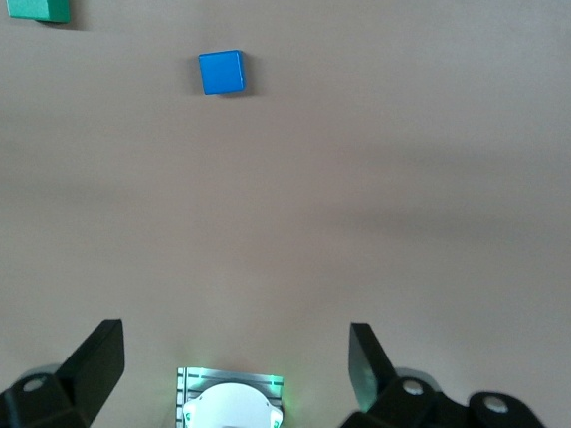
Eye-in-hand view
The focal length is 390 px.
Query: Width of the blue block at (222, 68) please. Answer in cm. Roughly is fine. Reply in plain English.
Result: Approximately 5 centimeters.
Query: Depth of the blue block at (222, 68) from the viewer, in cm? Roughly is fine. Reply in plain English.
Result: The blue block at (222, 68) sits about 47 centimeters away.
